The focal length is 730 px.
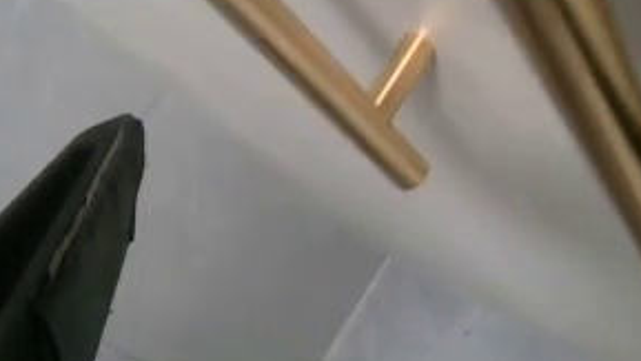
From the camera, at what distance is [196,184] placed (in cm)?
63.3

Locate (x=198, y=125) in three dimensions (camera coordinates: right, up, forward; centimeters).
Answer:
(-9.9, 4.6, 60.8)

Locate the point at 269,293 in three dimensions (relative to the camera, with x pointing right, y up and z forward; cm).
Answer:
(-4.9, -11.2, 73.0)

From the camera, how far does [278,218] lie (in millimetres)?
700

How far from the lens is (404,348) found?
82.0 centimetres

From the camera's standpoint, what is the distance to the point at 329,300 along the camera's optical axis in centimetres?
78.7

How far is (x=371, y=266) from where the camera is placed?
81.5cm

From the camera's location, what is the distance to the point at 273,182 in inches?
26.75

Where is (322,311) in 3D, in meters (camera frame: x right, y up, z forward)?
(0.004, -0.140, 0.789)

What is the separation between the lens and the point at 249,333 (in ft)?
2.435

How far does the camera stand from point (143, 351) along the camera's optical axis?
67.9 cm

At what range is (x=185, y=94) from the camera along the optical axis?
582 millimetres
